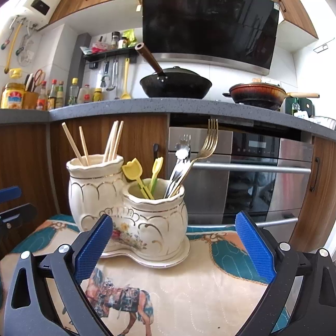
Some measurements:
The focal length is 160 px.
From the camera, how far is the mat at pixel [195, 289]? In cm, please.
around 16 cm
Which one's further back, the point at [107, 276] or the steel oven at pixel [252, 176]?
the steel oven at pixel [252, 176]
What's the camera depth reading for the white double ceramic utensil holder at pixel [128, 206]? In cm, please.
around 18 cm
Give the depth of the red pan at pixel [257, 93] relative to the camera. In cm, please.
around 60 cm
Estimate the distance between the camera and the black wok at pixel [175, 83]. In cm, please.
around 60 cm
